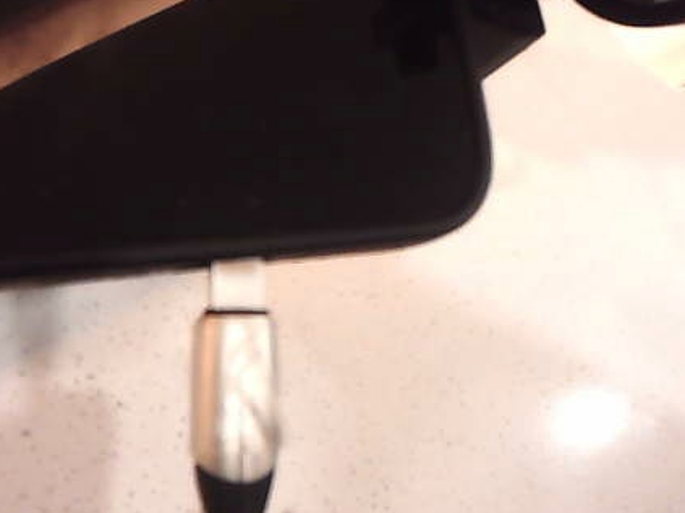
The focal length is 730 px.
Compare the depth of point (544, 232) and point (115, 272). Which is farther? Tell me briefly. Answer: Probably point (544, 232).
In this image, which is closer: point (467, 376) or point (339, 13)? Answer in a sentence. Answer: Point (339, 13) is closer to the camera.
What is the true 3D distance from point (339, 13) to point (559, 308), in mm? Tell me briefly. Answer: 241 mm or so.
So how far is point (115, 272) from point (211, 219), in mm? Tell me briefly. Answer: About 12 mm.
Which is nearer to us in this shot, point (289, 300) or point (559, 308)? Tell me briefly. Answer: Point (289, 300), I think.
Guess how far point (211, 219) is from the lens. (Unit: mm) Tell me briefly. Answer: Maybe 83 mm.
